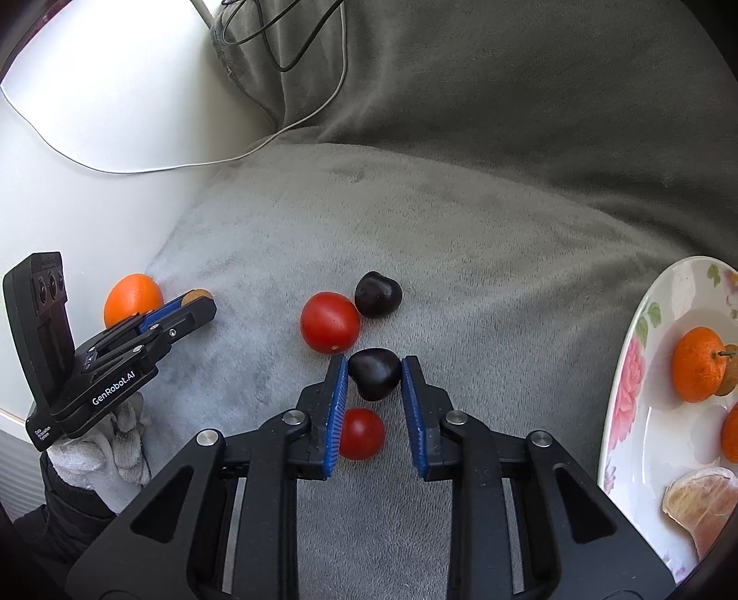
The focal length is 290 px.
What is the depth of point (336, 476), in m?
0.121
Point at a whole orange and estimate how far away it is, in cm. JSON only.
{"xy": [137, 292], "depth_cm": 20.3}
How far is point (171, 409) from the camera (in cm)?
17.0
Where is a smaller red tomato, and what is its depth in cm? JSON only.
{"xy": [362, 436], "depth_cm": 11.1}
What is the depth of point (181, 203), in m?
0.299
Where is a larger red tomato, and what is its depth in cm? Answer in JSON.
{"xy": [329, 319], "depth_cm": 13.8}
